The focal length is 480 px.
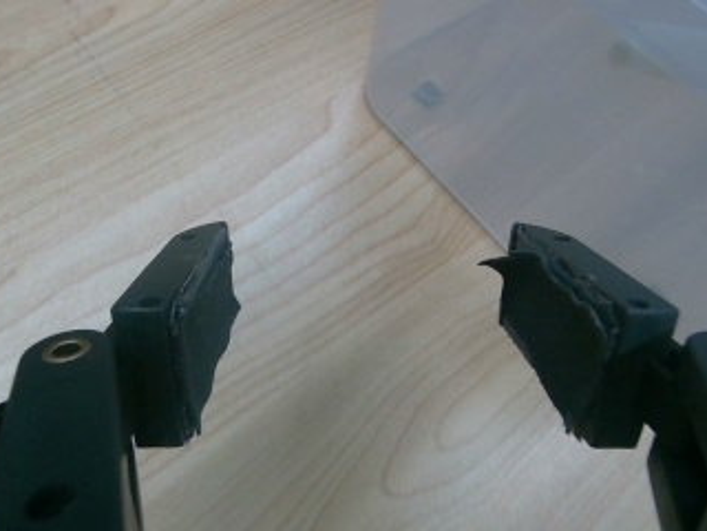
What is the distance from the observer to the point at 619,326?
0.247ft

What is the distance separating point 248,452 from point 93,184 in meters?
0.112

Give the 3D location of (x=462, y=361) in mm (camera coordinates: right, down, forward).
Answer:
(37, 32, 163)

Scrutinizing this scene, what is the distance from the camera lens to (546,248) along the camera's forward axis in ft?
0.317

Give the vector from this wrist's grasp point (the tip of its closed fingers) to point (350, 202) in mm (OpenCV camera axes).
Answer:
(-2, -19, 75)

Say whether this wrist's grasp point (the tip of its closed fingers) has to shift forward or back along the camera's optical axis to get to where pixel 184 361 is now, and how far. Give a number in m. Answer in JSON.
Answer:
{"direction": "back", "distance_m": 0.032}

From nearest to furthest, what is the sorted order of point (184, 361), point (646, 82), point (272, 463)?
point (184, 361), point (646, 82), point (272, 463)

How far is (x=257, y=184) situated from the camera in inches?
7.15

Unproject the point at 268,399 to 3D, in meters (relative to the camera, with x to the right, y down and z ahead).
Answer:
(-0.027, 0.042, 0.151)

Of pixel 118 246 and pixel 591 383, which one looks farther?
pixel 118 246

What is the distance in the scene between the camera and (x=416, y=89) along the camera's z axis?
17.2 cm

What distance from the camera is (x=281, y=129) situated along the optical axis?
193 millimetres

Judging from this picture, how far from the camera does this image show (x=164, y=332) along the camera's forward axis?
0.073m

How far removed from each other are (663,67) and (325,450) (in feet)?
0.423

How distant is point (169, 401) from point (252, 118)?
0.472 ft

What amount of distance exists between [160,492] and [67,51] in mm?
180

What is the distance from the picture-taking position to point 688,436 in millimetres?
70

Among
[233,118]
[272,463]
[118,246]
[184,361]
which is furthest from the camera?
[233,118]

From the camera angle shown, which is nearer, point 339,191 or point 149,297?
point 149,297

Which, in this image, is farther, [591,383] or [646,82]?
[646,82]

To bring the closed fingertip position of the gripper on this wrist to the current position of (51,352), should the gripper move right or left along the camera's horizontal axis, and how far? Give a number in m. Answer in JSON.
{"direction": "left", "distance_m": 0.045}

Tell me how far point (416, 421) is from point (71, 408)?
114mm

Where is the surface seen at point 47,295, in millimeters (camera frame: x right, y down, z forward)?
(-102, 10, 155)

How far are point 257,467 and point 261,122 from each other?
0.425ft

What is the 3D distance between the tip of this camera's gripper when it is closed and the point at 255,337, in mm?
66

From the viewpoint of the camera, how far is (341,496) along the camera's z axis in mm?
142

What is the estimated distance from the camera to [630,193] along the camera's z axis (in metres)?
0.129
